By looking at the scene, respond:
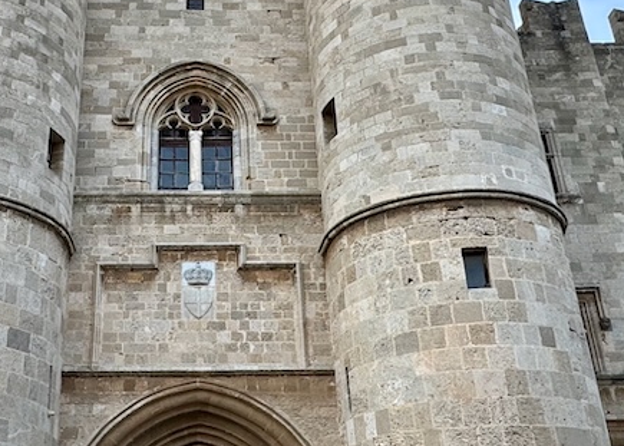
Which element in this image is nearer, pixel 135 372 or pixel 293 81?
pixel 135 372

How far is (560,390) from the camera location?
29.9 ft

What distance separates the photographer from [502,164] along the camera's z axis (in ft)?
34.1

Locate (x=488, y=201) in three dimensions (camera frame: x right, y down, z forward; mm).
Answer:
(2003, -255, 10030)

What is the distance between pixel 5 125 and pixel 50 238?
1.58 meters

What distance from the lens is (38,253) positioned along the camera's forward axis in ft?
31.9

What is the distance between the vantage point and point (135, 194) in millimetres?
11487

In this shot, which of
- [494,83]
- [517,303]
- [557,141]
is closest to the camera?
[517,303]

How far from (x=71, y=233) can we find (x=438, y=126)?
4940 millimetres

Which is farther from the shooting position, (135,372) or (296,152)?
(296,152)

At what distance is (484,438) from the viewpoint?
8.76m

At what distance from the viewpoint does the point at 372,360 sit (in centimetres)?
960

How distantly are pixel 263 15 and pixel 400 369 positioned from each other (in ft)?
22.4

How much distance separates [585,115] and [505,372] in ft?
23.0

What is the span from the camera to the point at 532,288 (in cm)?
960

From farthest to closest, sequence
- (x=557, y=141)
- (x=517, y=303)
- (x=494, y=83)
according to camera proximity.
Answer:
(x=557, y=141)
(x=494, y=83)
(x=517, y=303)

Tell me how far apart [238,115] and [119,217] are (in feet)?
8.49

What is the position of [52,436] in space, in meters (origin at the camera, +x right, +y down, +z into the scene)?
(-3.02, 2.50, 9.39)

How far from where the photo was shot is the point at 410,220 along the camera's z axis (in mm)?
10021

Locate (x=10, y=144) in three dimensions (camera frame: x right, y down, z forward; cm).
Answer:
(-379, -100, 1005)

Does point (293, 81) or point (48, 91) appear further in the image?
point (293, 81)

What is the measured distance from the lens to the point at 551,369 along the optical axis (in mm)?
9188

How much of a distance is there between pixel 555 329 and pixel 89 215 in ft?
20.0
